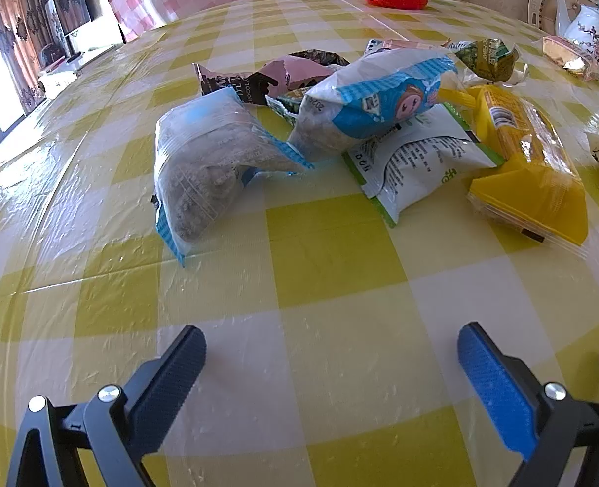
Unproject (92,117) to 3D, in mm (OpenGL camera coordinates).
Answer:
(-250, 145, -275)

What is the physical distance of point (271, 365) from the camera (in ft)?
0.365

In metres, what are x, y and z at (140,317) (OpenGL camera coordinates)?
(-0.077, -0.035, -0.128)

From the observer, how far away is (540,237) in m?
0.124

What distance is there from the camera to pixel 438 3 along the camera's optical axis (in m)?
0.529

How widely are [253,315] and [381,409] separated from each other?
0.208 feet

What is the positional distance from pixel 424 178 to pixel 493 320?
0.075m

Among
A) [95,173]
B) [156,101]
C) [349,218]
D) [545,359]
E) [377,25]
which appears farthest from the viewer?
[377,25]

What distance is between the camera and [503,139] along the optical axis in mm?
124

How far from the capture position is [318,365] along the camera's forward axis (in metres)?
0.110

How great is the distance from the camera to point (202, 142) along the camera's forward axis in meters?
0.132

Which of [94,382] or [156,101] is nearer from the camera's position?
[94,382]

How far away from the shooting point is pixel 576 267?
0.116 metres

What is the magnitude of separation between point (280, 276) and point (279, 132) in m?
0.112

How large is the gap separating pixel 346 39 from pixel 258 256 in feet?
1.083

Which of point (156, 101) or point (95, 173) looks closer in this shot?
point (95, 173)

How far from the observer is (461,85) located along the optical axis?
0.173 meters

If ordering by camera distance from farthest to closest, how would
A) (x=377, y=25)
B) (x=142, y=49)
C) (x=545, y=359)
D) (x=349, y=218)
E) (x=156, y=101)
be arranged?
(x=142, y=49) → (x=377, y=25) → (x=156, y=101) → (x=349, y=218) → (x=545, y=359)

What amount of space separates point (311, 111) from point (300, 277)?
7.7 centimetres

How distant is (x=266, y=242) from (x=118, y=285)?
3.29 inches

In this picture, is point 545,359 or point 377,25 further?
point 377,25

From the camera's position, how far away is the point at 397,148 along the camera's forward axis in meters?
0.136

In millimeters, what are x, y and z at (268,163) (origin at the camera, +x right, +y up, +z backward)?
(-15, 38, -142)
